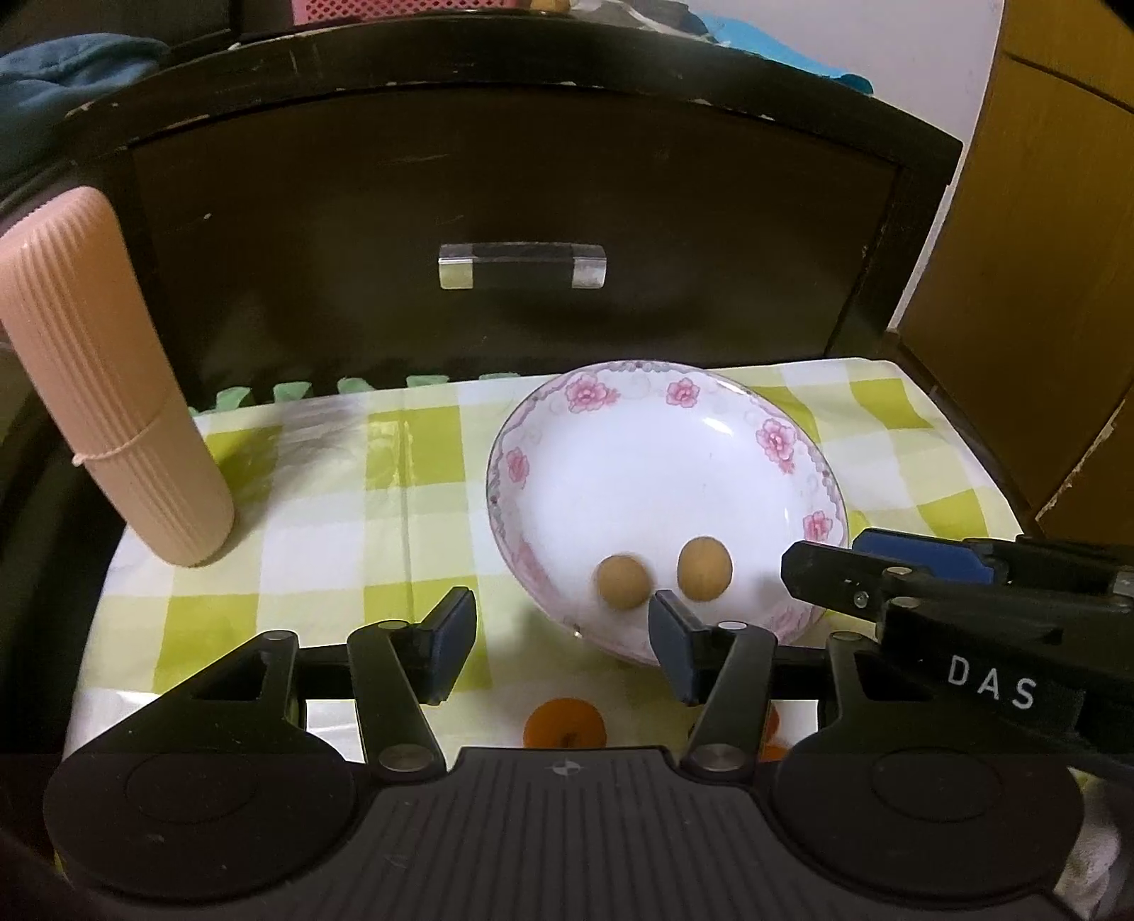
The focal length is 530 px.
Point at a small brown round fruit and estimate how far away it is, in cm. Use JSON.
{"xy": [702, 564], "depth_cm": 23.3}
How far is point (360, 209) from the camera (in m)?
0.243
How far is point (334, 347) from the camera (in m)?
0.306
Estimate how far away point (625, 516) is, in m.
0.274
